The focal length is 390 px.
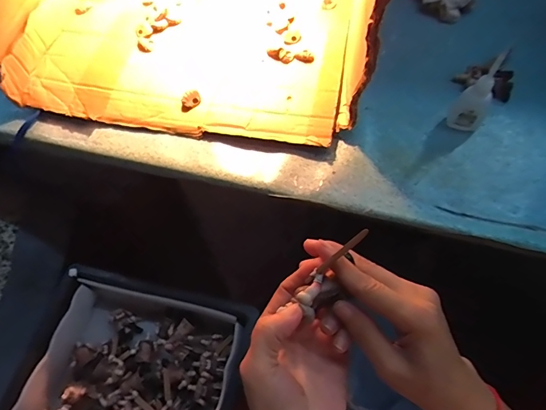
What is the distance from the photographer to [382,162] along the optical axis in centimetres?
40.6

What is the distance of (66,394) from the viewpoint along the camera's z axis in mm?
543

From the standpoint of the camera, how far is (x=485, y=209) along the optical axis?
37.5cm

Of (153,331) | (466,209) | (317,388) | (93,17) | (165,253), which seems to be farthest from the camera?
(165,253)

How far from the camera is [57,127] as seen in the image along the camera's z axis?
44.6cm

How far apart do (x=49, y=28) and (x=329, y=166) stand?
1.298 feet

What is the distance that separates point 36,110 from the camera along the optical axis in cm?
44.7

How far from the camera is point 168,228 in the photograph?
0.750 meters

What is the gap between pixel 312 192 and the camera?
0.393 metres

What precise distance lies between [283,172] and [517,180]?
0.769 feet

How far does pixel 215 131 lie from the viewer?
0.422m

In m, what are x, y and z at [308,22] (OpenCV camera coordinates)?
(0.044, -0.224, 0.473)

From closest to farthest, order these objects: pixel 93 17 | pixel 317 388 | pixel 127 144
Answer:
pixel 317 388, pixel 127 144, pixel 93 17

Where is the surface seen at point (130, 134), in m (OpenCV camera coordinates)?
(-0.161, -0.079, 0.434)

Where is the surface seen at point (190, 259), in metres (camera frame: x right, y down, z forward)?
(-0.163, 0.108, 0.760)

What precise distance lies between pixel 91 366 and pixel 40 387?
0.233 feet

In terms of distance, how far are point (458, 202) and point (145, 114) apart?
0.347 m

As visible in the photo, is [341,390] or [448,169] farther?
[448,169]

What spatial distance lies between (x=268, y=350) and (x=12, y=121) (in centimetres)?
42.2

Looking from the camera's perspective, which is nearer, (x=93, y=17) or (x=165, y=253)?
(x=93, y=17)

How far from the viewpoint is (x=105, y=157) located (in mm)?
432

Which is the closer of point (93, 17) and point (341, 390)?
point (341, 390)

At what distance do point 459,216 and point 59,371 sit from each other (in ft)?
1.925
